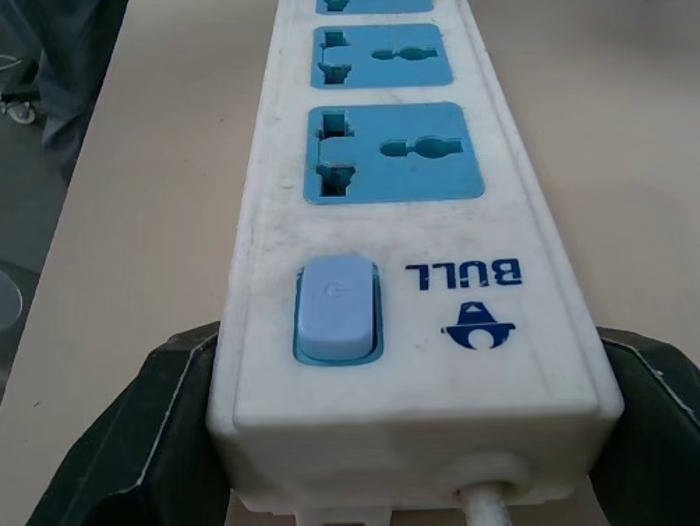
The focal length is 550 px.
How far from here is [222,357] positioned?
7.5 centimetres

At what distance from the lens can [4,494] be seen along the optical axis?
107 mm

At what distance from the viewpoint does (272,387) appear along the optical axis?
0.233 feet

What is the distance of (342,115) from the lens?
0.379 ft

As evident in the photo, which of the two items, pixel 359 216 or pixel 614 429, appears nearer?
pixel 614 429

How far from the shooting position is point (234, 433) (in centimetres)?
6.9

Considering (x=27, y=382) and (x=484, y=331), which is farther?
(x=27, y=382)

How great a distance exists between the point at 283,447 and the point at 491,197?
0.055 meters

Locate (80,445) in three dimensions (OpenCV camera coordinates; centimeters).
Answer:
(-3.1, 2.1, 6.2)

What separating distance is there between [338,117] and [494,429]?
0.073 metres

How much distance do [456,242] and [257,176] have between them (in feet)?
0.131

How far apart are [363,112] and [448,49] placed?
0.035m

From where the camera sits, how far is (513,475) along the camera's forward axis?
0.076m

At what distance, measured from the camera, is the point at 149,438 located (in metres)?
0.062

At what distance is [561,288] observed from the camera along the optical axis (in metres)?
0.080

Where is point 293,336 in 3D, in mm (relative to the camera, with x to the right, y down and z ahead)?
(-8, 10, 76)

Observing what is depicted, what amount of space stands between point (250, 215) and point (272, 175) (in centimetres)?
1.1

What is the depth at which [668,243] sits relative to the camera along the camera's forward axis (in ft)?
0.467

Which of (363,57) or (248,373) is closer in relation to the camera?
(248,373)

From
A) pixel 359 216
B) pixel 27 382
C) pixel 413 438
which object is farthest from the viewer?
pixel 27 382

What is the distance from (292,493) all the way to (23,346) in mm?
88

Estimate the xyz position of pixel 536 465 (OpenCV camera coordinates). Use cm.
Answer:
(2.6, 2.8, 7.4)

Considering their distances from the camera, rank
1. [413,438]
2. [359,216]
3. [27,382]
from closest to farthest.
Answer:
[413,438], [359,216], [27,382]
